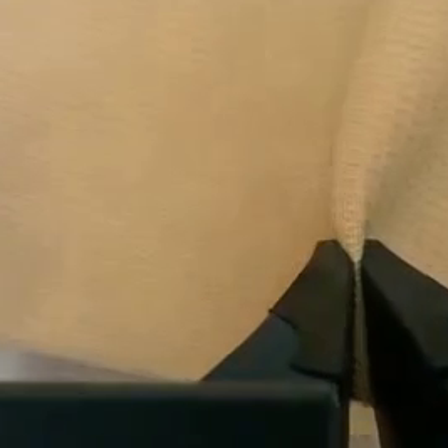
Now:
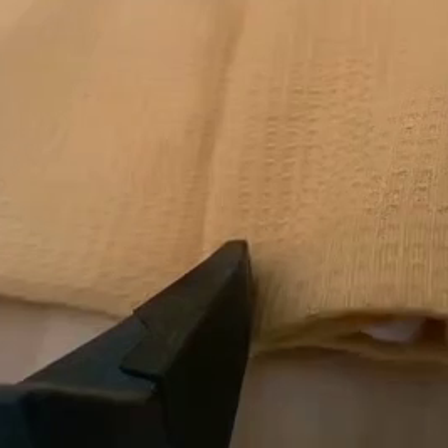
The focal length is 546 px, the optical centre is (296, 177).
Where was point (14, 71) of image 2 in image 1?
[88, 106]
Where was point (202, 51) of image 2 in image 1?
[275, 120]
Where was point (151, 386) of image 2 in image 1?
on the gripper
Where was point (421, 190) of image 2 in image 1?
out of view
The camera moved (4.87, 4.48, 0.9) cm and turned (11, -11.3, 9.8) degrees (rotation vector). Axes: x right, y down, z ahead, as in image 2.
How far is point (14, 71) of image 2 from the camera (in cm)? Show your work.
Same point in image 1: (88, 106)
Lens distortion: small
With the camera's turn undone = (88, 106) rotated by (-11, 11.3, -9.8) degrees = (204, 238)
Parallax in x = 204 - 14 = 190 px
Pixels from centre = 204 - 296 = -92 px
Depth = (focal length * move right - pixels from centre * move ahead) / parallax = (546 * 4.87 - (-92) * 0.9) / 190 = (2659.02 - (-82.8)) / 190 = 2741.82 / 190 = 14.4 cm
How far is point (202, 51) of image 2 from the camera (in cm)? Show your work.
Same point in image 1: (275, 120)
Lens distortion: small
With the camera's turn undone = (275, 120) rotated by (-11, 11.3, -9.8) degrees = (383, 220)
Parallax in x = 383 - 202 = 181 px
Pixels from centre = 383 - 296 = 87 px
Depth = (focal length * move right - pixels from centre * move ahead) / parallax = (546 * 4.87 - 87 * 0.9) / 181 = (2659.02 - 78.3) / 181 = 2580.72 / 181 = 14.3 cm
